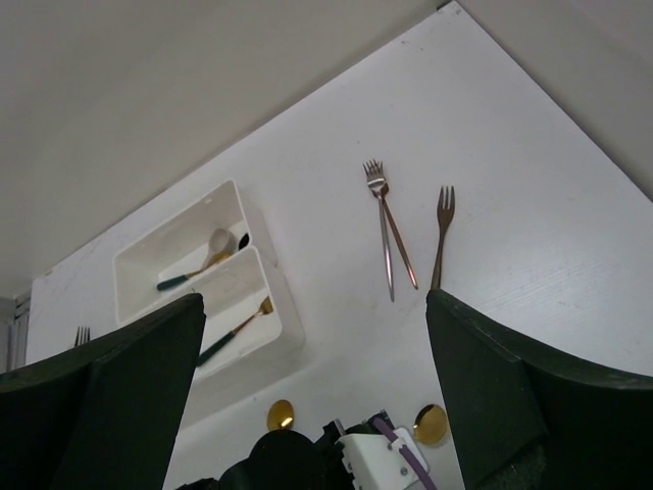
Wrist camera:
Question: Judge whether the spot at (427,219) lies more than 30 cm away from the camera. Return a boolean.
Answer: True

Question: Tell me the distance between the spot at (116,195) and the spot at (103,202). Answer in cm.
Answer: ~3.3 cm

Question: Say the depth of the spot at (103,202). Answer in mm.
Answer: Roughly 828 mm from the viewpoint.

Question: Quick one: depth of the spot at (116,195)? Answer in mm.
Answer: Looks like 826 mm.

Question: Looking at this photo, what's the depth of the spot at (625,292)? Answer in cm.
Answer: I'd say 43.3 cm.

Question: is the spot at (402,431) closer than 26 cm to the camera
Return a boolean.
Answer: False

